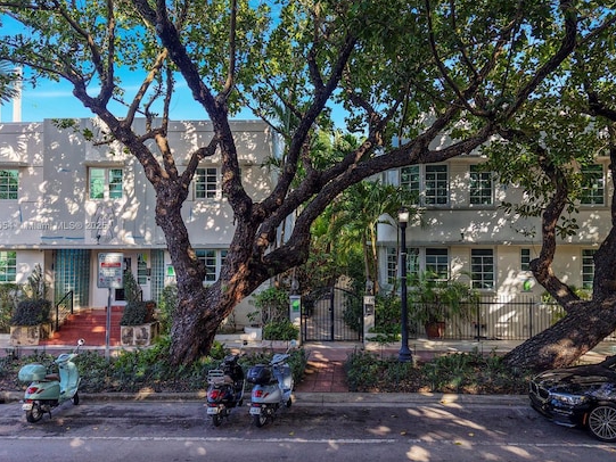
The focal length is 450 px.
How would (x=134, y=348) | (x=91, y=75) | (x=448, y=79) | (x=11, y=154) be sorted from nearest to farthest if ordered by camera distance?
(x=448, y=79), (x=91, y=75), (x=134, y=348), (x=11, y=154)

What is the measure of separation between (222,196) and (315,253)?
8.21 meters

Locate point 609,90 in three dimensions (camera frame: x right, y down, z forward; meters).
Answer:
(7.01, -3.27, 10.12)

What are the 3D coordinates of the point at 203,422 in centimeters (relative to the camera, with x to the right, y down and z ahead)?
(-178, 326, 775)

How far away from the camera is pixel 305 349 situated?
12.8 meters

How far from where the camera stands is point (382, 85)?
975cm

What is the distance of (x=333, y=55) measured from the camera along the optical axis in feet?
30.6

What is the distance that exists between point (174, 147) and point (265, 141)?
3214 mm

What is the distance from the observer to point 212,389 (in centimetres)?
748

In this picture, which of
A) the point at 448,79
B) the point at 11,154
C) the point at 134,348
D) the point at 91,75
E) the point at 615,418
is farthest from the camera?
the point at 11,154

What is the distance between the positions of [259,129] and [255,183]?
192 cm

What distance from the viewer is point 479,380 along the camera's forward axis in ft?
30.2

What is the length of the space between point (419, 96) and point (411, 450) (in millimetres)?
7177

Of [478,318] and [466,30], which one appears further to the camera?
[478,318]

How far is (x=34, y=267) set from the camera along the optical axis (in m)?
16.1

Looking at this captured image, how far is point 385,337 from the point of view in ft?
44.2

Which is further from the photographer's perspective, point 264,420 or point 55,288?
point 55,288

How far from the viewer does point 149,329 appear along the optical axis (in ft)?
45.7

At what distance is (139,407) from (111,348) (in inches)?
207

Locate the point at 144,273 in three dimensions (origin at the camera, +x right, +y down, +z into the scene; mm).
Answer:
(-5958, 1551, 16613)

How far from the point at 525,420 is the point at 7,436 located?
28.0ft

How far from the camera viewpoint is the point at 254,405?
289 inches

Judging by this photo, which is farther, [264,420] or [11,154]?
[11,154]
